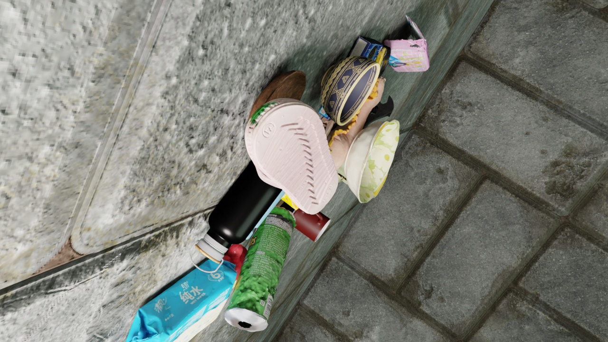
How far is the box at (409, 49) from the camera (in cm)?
95.9
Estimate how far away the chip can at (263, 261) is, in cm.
76.0
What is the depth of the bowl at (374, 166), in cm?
92.8
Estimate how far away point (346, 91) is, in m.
0.661
